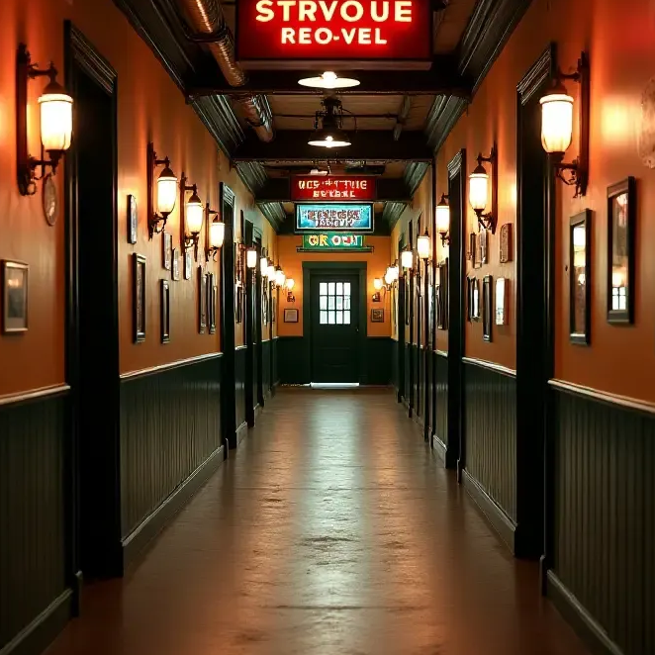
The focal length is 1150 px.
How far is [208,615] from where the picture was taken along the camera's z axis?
5684 millimetres

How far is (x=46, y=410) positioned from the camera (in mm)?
5333

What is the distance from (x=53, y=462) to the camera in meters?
5.48

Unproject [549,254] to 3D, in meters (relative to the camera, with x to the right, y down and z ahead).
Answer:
(1.22, -0.40, 6.33)

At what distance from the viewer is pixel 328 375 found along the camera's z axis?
25451 millimetres

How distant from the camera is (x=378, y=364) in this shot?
25.4 meters

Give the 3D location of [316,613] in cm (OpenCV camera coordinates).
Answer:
(-6, 142, 573)

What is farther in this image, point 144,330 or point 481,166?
point 481,166

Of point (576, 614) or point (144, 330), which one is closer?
point (576, 614)

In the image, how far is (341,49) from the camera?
5676 millimetres

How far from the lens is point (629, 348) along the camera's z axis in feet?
15.4

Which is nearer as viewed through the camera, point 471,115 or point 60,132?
point 60,132

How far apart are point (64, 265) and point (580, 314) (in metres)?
2.54

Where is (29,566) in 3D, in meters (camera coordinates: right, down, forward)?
(-1.30, 1.04, 5.02)

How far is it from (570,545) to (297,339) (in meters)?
19.7

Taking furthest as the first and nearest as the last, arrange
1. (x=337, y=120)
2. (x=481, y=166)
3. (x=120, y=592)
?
(x=337, y=120) > (x=481, y=166) > (x=120, y=592)

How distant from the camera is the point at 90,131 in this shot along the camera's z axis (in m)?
6.64

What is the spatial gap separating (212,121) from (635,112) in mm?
7141

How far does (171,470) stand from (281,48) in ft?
13.5

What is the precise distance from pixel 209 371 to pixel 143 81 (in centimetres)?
413

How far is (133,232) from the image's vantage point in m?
7.22

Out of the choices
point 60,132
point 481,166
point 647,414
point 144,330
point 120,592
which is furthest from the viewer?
point 481,166

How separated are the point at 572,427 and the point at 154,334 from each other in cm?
349
